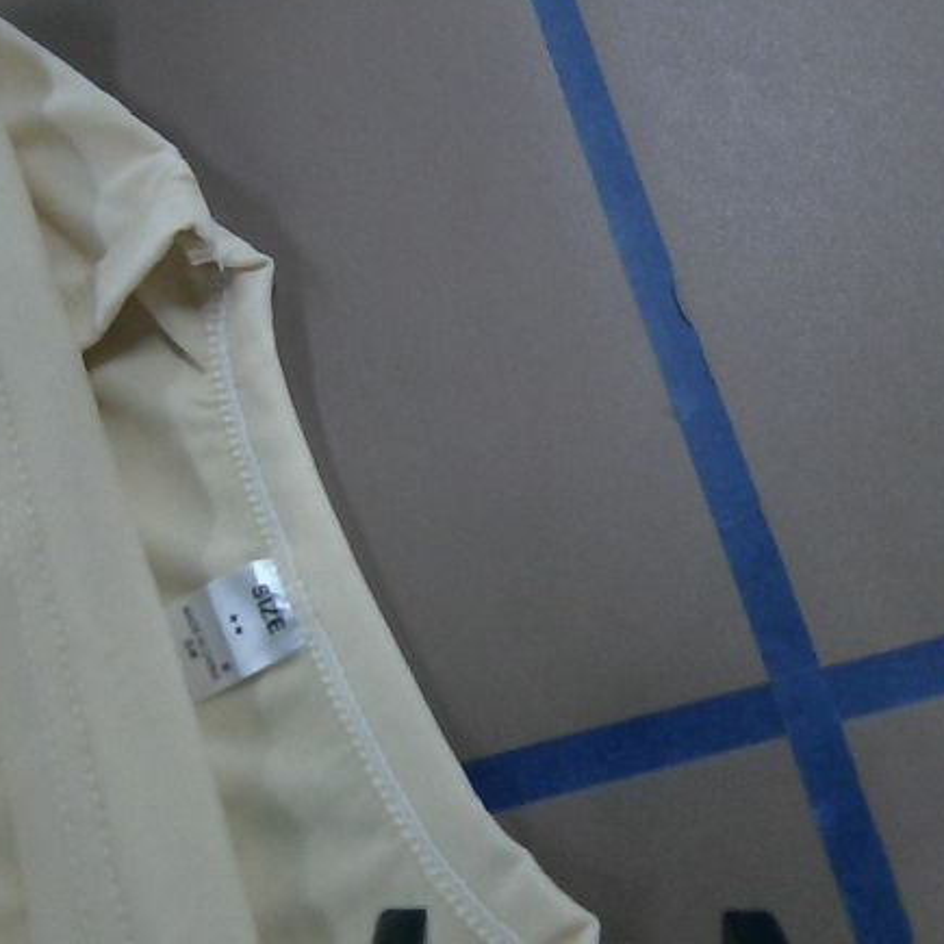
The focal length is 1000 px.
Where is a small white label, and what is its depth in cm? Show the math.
Position in the image: (233, 628)
Opposite edges: (181, 652), (290, 603)
Size in the image = √((290 − 181)² + (652 − 603)²) = 120 px
Actual size ≈ 2.5 cm
Distance = focal length × actual size / size in the image = 1000 × 2.5 / 120 = 20.8 cm
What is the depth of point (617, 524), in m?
0.201
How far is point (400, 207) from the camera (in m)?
0.229
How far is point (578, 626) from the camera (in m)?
0.197
